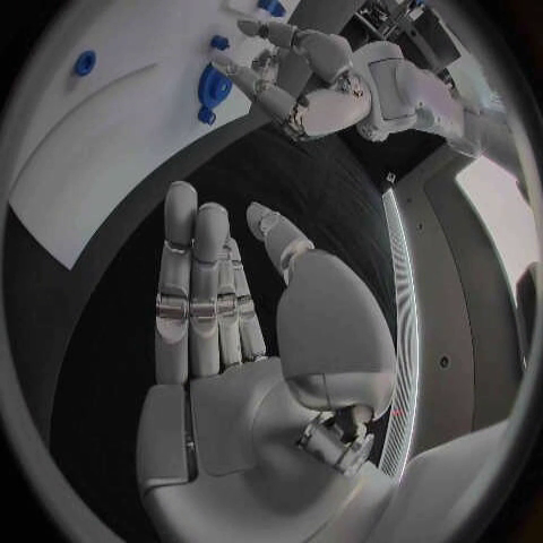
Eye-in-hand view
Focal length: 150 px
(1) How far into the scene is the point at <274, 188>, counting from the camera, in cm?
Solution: About 89 centimeters
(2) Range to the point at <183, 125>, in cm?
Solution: About 15 centimeters
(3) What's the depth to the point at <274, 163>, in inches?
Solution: About 38 inches
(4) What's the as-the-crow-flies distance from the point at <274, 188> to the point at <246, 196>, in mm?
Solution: About 209 millimeters
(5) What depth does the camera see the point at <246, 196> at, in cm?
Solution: About 78 centimeters
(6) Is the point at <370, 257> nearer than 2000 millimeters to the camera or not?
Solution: Yes
